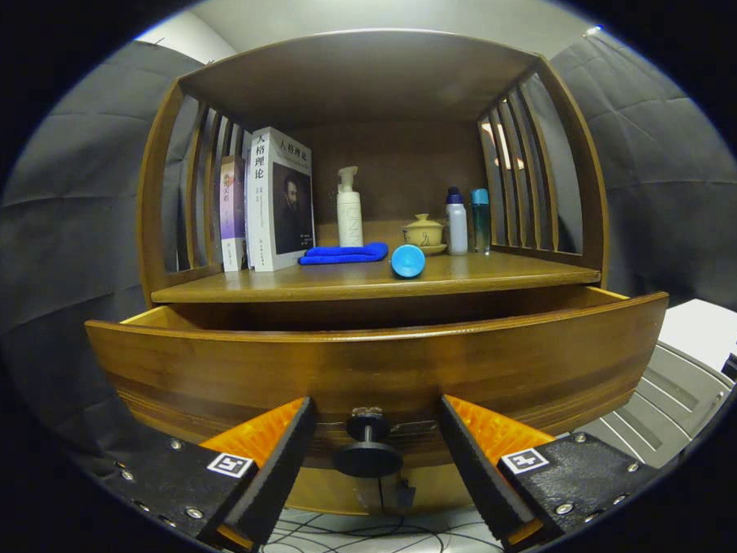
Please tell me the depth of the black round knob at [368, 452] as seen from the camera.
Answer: 10.0 centimetres
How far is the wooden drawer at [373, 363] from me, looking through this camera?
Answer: 13.2 centimetres
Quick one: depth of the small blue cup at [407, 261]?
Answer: 24.9 centimetres
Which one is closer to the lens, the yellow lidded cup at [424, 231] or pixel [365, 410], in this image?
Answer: pixel [365, 410]
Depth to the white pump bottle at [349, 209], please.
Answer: 48.3 centimetres
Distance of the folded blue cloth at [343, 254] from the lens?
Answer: 44.6 centimetres
